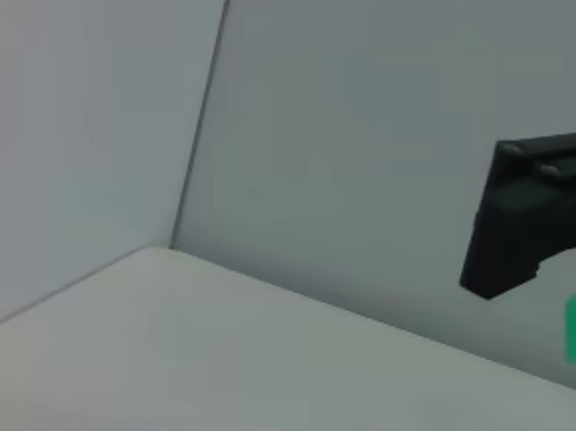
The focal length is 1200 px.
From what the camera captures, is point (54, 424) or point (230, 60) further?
point (230, 60)

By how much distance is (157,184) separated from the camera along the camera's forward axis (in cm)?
85.4

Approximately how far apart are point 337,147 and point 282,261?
0.10 meters

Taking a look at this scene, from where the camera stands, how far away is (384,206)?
0.86 m

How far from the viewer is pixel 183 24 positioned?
80.6 centimetres

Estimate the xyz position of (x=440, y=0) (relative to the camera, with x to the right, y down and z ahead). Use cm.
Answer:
(10.3, -14.5, 82.0)

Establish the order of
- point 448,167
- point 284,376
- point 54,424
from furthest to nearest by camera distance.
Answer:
point 448,167 → point 284,376 → point 54,424

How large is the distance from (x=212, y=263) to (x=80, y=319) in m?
0.17

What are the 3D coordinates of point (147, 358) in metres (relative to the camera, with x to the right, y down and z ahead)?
(-0.082, 0.084, 0.706)

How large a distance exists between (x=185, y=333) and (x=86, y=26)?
198 millimetres

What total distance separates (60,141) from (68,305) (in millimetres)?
112

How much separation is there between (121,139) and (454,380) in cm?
26.8

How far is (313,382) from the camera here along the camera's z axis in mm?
734

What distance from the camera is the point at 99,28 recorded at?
69.8 centimetres

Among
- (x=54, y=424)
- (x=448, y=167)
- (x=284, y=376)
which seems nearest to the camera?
(x=54, y=424)

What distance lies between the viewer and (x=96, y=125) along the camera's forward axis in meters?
0.73

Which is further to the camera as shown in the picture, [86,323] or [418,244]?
[418,244]

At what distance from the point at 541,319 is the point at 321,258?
0.17m

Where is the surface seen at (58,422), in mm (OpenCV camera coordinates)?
(-115, 105, 612)

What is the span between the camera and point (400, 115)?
845 mm

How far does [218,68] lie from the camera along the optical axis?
34.54 inches

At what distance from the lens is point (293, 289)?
89.8 centimetres

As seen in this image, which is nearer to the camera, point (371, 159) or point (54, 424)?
point (54, 424)
